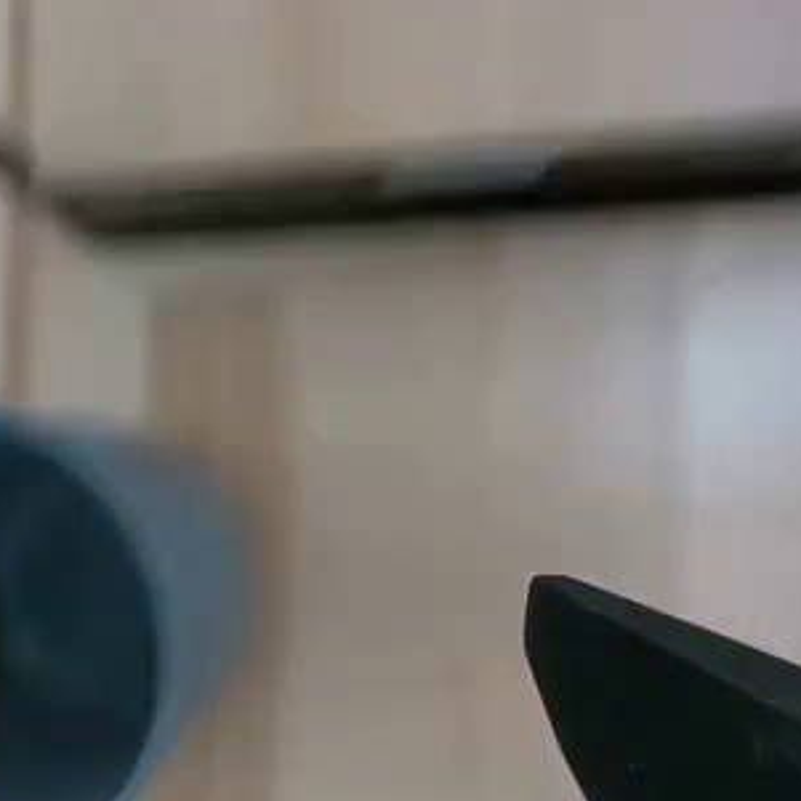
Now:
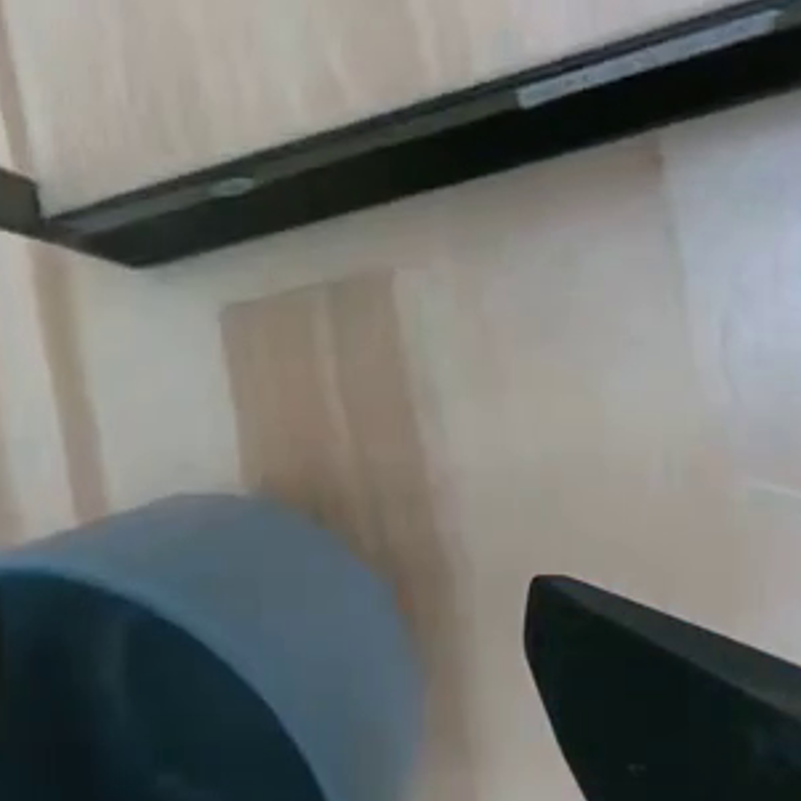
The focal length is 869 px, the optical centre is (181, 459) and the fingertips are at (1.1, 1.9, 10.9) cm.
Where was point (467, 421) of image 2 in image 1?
[319, 414]
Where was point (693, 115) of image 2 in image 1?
[525, 219]
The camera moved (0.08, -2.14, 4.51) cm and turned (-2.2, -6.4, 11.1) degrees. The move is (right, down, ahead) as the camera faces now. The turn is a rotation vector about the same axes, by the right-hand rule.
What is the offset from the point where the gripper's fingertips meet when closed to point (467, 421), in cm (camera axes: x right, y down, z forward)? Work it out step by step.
In image 1: (319, 414)
Lens distortion: small
Corrected for the turn = (319, 414) rotated by (2.2, 6.4, -11.1) degrees = (406, 343)
Disparity in y = 343 − 421 = -78 px
Pixels from centre = 343 − 459 = -116 px
Depth = (focal length × move down − pixels from centre × move ahead) ÷ disparity = (869 × (-2.14) − (-116) × 4.51) ÷ (-78) = (-1859.66 − (-523.16)) ÷ (-78) = -1336.5 ÷ (-78) = 17.1 cm
Right of the camera = (x − centre x) × depth ÷ focal length = (467 − 181) × 17.1 ÷ 869 = 5.6 cm
Down from the camera = (y − centre y) × depth ÷ focal length = (421 − 459) × 17.1 ÷ 869 = -0.7 cm
From the fingertips = (right, down, depth) − fingertips = (5.6, -0.7, 17.1) − (1.1, 1.9, 10.9) = (4.5, -2.6, 6.2) cm
Between the fingers? no
